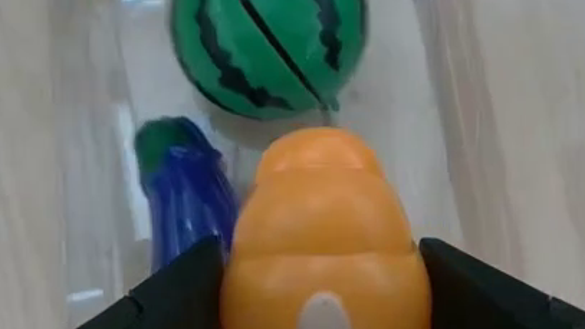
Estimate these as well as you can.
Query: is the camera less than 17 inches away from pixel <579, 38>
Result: yes
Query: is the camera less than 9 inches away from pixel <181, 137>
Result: yes
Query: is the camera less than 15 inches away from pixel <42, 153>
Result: yes
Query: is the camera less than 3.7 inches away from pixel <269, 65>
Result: no
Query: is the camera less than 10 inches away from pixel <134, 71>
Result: yes
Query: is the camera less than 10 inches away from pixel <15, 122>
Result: yes
